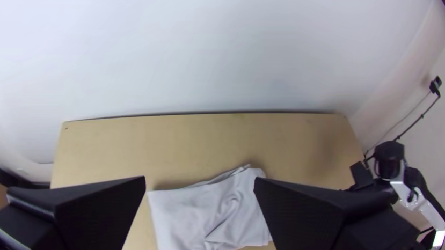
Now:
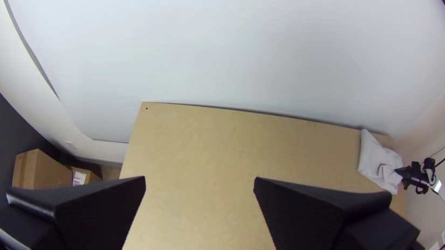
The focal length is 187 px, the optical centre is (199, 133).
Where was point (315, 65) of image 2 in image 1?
[224, 52]
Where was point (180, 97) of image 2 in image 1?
[92, 111]
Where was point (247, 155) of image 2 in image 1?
[163, 162]
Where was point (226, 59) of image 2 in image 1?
[121, 66]
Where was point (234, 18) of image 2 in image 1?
[117, 22]
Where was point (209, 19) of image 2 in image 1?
[93, 30]
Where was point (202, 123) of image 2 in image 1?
[115, 134]
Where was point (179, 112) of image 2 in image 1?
[93, 127]
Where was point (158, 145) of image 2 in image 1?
[76, 164]
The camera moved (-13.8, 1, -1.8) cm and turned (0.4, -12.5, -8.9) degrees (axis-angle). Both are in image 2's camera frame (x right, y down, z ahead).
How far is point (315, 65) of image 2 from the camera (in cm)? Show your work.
Match in image 1: (224, 52)
Lens distortion: too large to triangulate
Depth ≈ 41.1 cm
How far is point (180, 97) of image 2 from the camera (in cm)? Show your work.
Match in image 1: (92, 111)
Lens distortion: too large to triangulate
Depth ≈ 58.0 cm
